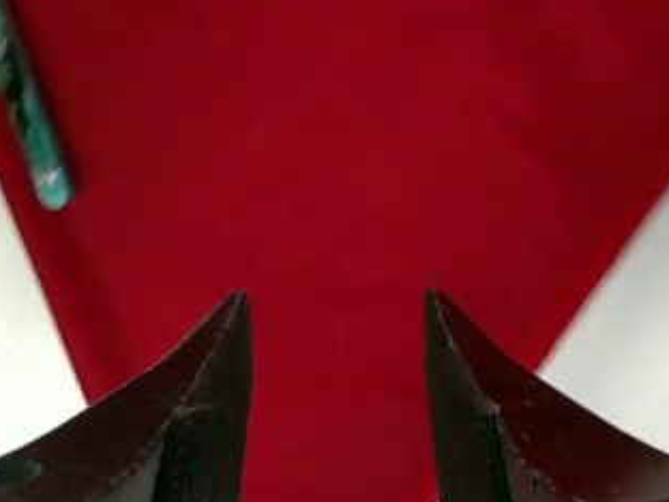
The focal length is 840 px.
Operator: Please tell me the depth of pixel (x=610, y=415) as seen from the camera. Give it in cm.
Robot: About 27.8 cm
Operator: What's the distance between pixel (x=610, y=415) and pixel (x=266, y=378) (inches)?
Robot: About 4.7 in
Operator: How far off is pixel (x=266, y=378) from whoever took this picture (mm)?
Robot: About 312 mm
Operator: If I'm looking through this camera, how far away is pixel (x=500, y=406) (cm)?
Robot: About 9.5 cm
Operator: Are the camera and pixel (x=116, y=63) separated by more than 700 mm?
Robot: No
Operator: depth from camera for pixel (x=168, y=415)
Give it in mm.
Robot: About 94 mm
